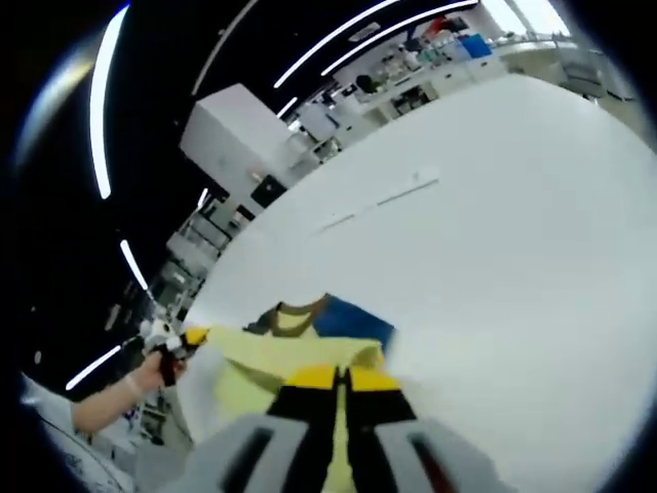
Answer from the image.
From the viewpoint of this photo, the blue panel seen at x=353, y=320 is 22.5cm away.
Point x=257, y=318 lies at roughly 40.0cm from the camera.
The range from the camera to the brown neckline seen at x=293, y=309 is 32.1cm.
